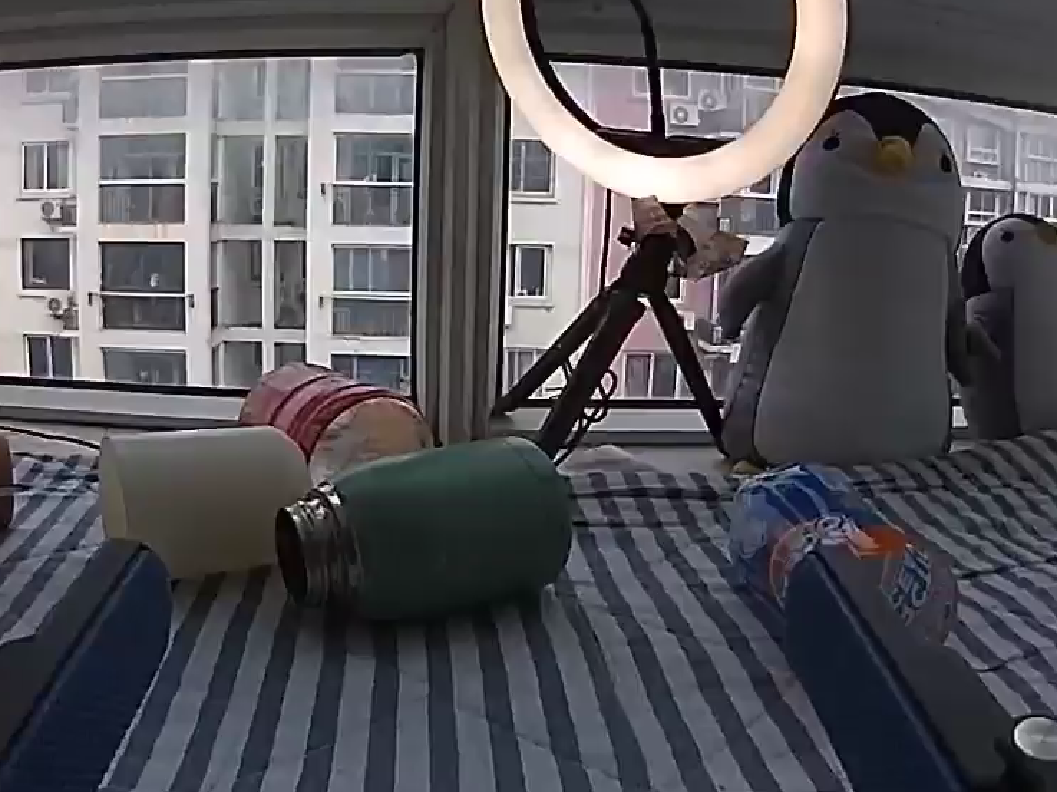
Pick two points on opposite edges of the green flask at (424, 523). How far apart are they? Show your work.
True size ≈ 7.3 cm
Edge pixels: (412, 454), (440, 614)
Apparent size = √((440 − 412)² + (614 − 454)²) = 162 px
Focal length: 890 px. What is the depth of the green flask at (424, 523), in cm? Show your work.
Depth = focal length × true size ÷ apparent size = 890 × 7.3 ÷ 162 = 40.1 cm
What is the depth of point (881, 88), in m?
0.663
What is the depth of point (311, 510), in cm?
36.8
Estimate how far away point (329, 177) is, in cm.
72.5
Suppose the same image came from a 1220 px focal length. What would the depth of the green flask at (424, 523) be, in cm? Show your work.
Depth = focal length × true size ÷ apparent size = 1220 × 7.3 ÷ 162 = 55.0 cm
